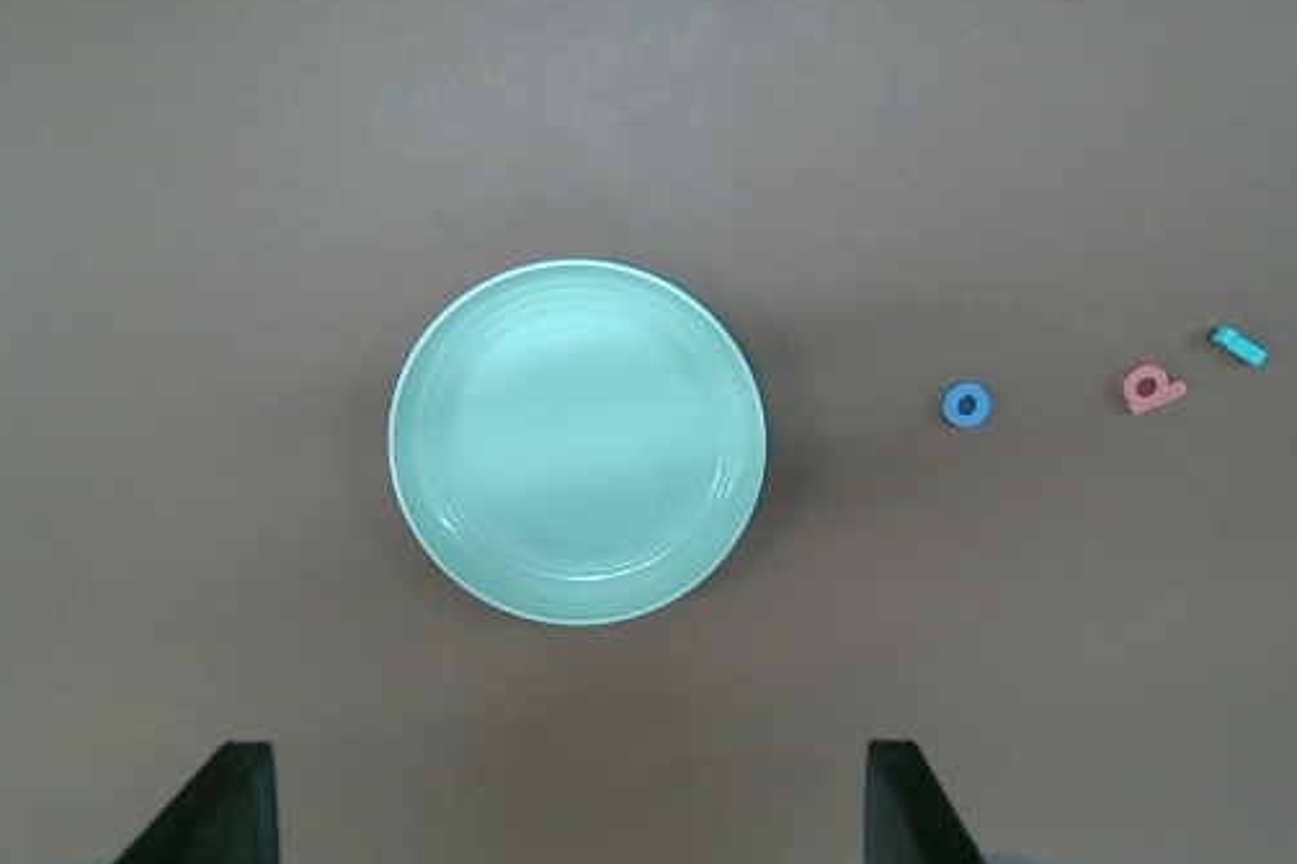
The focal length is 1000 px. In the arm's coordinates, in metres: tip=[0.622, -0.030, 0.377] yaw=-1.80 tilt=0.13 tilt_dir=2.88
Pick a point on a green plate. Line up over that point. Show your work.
Green plate: at (578, 444)
Going straight down, the gripper lands at: (620, 348)
Gap right in the picture ~ -0.024 m
Gap up in the picture ~ -0.053 m
Picture right, in the arm's axes = (cos(yaw), sin(yaw)) = (cos(-1.80), sin(-1.80)) = (-0.227, -0.974)
Picture up, in the arm's axes = (-sin(yaw), cos(yaw)) = (0.974, -0.227)
Move = gap right * picture right + gap up * picture up = -0.024 * (-0.227, -0.974) + (-0.053) * (0.974, -0.227) = (-0.046, 0.035) m
New position = tip + move = (0.622, -0.030) + (-0.046, 0.035) = (0.576, 0.005) m
Distance to move = sqrt((-0.046)**2 + 0.035**2) = 0.058 m
Lined up before the move (within 0.02 m)? 0.058 >= 0.02, so no
